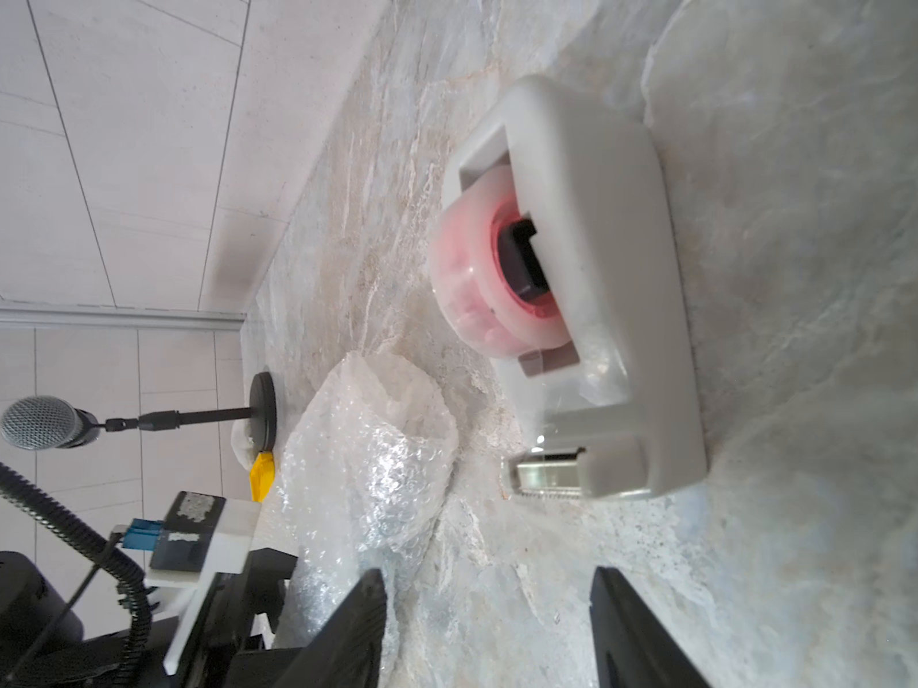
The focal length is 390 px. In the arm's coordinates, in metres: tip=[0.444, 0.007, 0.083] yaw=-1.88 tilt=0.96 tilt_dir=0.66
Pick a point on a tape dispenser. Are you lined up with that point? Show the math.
Tape dispenser: pixel (605, 287)
Spot straight below the gripper: (633, 517)
Error right in the picture ≈ 0.014 m (measured parallel to the ground, though from here the point appears left of the landing spot)
Error up in the picture ≈ 0.070 m
Picture right, in the arm's axes = (cos(yaw), sin(yaw)) = (cos(-1.88), sin(-1.88)) = (-0.304, -0.953)
Picture up, in the arm's axes = (-sin(yaw), cos(yaw)) = (0.953, -0.304)
Move = error right · picture right + error up · picture up = 0.014 · (-0.304, -0.953) + 0.070 · (0.953, -0.304) = (0.062, -0.035) m
Target = tip + move = (0.444, 0.007) + (0.062, -0.035) = (0.506, -0.028) m
Distance to move = √(0.062² + (-0.035)²) = 0.071 m
Lined up (within 0.02 m)? 0.071 ≥ 0.02, so no
